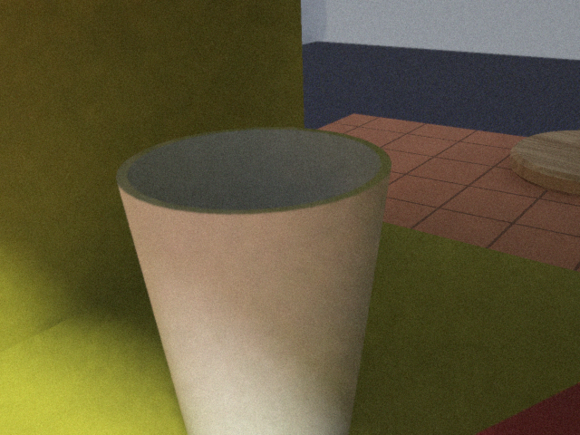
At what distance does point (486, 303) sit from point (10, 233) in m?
0.201

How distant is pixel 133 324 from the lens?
30.2 centimetres

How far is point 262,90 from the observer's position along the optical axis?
37.5cm

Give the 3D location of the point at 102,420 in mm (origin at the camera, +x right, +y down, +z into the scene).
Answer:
(-65, 70, 243)

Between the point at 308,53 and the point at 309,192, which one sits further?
the point at 308,53

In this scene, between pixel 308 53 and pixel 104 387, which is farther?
pixel 308 53

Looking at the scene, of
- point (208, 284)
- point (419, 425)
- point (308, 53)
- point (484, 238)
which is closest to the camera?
point (208, 284)

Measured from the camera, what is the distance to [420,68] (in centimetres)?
444.0

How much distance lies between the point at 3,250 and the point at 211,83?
128 millimetres

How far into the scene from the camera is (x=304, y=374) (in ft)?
0.647

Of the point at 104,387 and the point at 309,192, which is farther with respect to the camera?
the point at 104,387

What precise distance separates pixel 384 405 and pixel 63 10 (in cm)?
19.2

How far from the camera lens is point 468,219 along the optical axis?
1.337 feet

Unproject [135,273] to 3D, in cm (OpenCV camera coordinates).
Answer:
(-7.3, 2.6, 33.3)

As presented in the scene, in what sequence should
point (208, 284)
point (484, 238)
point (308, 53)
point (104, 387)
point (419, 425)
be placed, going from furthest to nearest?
point (308, 53), point (484, 238), point (104, 387), point (419, 425), point (208, 284)

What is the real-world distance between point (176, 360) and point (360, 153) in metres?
0.084

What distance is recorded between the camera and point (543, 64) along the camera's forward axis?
4.414 meters

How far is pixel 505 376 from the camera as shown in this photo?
0.259 metres

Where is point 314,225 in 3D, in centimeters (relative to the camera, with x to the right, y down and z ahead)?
(0.6, 0.2, 17.4)

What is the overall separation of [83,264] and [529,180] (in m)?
0.288

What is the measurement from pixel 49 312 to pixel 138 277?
0.048 m

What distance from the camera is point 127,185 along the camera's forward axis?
0.191 metres

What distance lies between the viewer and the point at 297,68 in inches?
15.54
